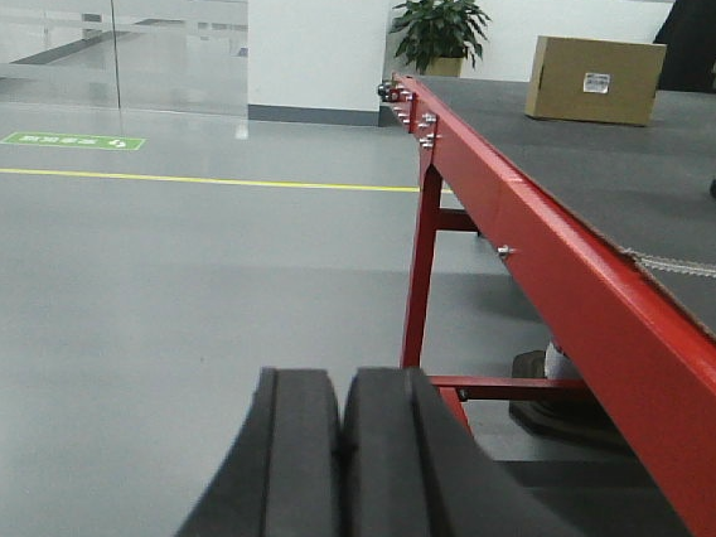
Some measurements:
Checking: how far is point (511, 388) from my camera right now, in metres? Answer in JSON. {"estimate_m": 1.459}
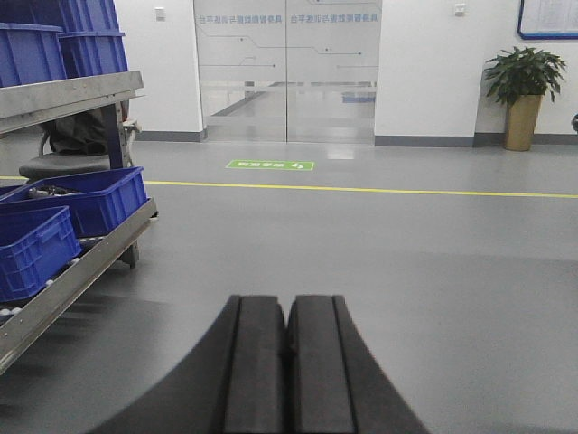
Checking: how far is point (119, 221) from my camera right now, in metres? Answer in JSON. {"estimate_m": 1.664}
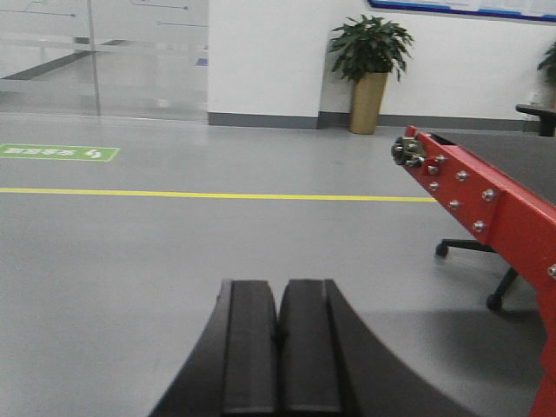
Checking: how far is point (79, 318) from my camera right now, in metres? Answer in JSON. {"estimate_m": 1.394}
